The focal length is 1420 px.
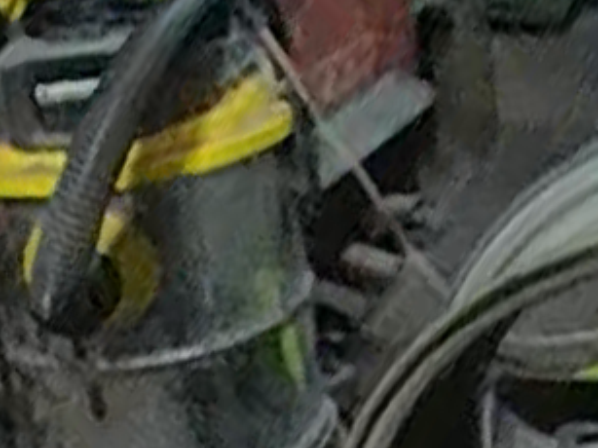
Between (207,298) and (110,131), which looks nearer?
(110,131)

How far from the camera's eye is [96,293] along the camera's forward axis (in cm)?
103.5

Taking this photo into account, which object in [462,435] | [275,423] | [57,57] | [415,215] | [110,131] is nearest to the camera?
[462,435]

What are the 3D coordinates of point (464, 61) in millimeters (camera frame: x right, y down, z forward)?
(286, -282, 2490)

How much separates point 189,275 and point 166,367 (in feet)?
0.285

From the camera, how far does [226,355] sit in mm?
1187

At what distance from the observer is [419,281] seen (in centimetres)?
157.1

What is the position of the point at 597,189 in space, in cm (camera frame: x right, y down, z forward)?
(16.0, -1.8, 77.5)

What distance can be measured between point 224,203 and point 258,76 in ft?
0.378

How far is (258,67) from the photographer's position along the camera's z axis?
1187 millimetres

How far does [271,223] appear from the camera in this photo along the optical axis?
123.2 cm

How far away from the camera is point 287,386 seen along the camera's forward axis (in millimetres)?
1219

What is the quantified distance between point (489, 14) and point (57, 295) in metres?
1.555

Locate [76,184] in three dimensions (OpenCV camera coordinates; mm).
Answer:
(-151, -27, 958)

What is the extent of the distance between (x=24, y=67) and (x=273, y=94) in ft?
0.683

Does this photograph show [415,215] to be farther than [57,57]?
Yes

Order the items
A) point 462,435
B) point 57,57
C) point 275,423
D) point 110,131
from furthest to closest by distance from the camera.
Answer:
point 275,423 > point 57,57 > point 110,131 > point 462,435

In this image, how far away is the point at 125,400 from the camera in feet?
3.867

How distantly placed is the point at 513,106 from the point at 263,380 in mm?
1245

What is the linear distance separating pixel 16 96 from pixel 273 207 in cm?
25.3

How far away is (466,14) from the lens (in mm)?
2503

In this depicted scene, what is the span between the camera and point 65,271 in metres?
0.969

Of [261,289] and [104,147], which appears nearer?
[104,147]
